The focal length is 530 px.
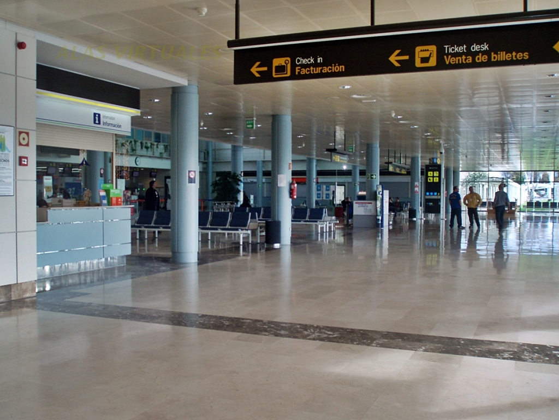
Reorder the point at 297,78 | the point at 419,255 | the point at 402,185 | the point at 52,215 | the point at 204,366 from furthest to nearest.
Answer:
the point at 402,185 > the point at 419,255 > the point at 52,215 > the point at 297,78 > the point at 204,366

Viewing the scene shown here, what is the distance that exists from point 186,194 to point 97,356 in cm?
680

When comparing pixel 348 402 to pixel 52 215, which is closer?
pixel 348 402

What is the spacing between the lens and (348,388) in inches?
153

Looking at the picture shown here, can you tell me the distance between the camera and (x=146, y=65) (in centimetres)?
952

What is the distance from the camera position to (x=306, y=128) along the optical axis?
18953mm

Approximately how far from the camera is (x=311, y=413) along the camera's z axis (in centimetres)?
343

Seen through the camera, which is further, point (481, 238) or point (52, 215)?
point (481, 238)

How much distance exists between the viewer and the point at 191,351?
4.81 meters

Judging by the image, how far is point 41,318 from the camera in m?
6.17

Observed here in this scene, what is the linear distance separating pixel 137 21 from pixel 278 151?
27.7 feet

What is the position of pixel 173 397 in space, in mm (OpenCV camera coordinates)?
(-738, 1306, 3707)

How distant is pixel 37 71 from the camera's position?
343 inches

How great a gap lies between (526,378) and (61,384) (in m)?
3.55

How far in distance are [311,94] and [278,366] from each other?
877 centimetres

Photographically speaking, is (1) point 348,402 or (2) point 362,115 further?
(2) point 362,115

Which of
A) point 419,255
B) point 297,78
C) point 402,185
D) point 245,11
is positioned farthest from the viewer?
point 402,185

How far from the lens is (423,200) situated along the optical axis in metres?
39.1

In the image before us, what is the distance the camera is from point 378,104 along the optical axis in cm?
1364

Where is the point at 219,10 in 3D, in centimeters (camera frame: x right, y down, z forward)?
(-76, -250, 665)

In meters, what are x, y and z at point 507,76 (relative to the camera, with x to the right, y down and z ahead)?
(4.36, -2.53, 10.12)

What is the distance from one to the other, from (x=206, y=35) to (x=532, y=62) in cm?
463

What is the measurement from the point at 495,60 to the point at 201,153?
40456mm
